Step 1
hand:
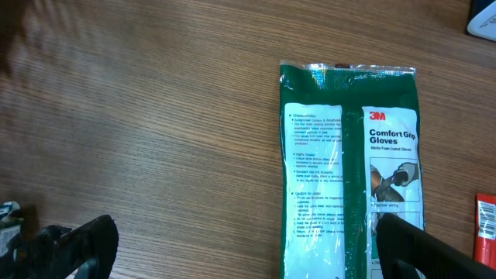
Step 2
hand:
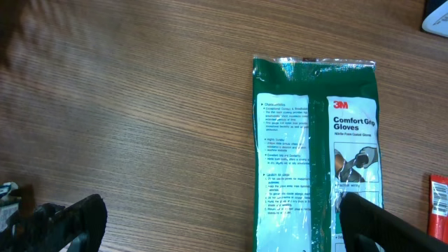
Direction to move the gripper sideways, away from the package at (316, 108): left.
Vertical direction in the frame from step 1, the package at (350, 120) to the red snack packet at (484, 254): down.
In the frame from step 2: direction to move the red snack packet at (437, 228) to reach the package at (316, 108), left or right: left
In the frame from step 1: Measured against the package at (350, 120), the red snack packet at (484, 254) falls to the right in the image.
